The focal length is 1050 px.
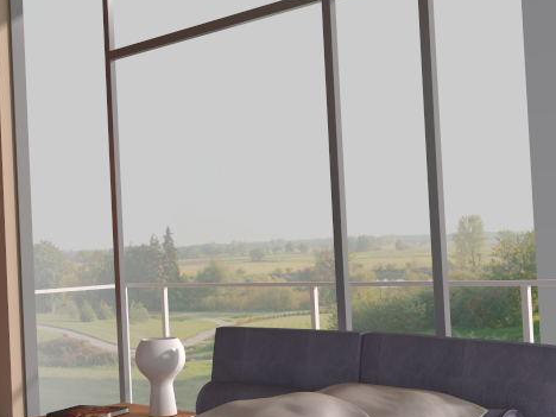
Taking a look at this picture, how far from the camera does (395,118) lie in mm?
23848

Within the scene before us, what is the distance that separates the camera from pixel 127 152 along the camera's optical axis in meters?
23.4

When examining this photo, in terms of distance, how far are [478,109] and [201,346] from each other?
819cm

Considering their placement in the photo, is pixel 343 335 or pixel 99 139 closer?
pixel 343 335

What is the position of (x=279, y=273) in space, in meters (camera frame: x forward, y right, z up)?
(23.53, 0.04, -1.46)

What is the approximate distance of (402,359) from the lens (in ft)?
12.4

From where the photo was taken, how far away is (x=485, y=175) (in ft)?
78.6

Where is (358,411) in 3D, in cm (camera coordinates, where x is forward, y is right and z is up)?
(345, 26, -66)

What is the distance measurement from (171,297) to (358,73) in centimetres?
655

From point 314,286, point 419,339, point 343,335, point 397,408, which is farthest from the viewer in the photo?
point 314,286

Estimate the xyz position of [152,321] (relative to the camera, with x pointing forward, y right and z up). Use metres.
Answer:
(23.26, -2.78, -2.50)

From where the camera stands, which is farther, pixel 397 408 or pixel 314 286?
pixel 314 286

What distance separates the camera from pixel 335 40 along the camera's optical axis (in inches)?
181

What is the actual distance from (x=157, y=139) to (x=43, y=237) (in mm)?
3326

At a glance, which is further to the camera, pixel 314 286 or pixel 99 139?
pixel 99 139

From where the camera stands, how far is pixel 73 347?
23110mm

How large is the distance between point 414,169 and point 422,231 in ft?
4.60

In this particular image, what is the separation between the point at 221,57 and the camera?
23.6 metres

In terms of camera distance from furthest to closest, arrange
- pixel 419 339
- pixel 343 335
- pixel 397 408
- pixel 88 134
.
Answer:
pixel 88 134, pixel 343 335, pixel 419 339, pixel 397 408

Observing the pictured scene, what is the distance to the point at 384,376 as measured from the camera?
12.5 ft

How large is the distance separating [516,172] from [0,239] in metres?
18.9

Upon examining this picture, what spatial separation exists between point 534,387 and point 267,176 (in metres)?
20.3

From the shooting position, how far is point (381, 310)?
23668 millimetres
